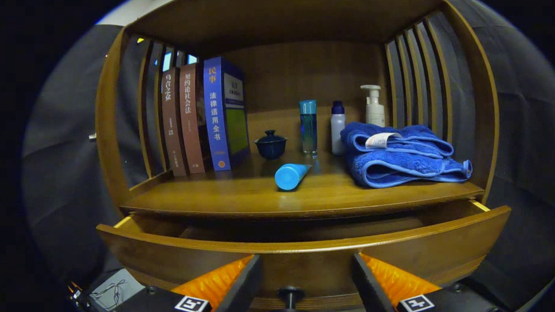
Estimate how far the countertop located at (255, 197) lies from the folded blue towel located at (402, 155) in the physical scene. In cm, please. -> They're about 18.8 cm apart.
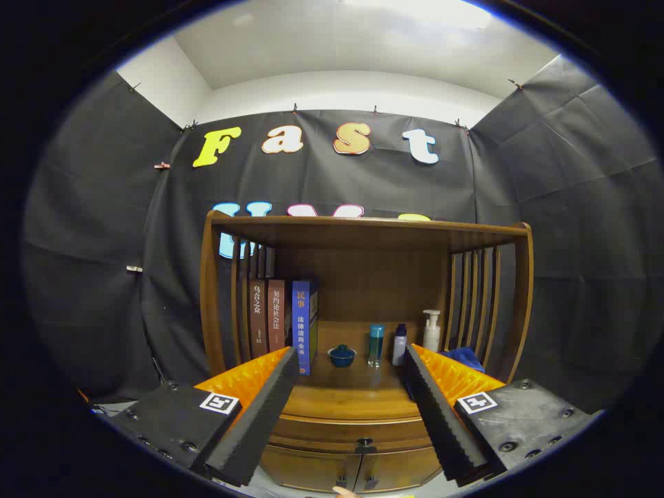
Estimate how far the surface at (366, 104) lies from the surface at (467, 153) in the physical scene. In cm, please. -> They're about 80.3 cm apart.
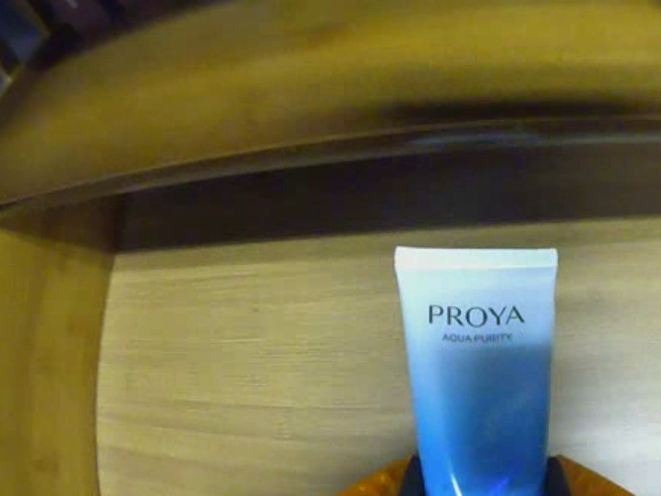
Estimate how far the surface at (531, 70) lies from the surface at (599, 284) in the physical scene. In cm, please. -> They're about 10.9 cm apart.
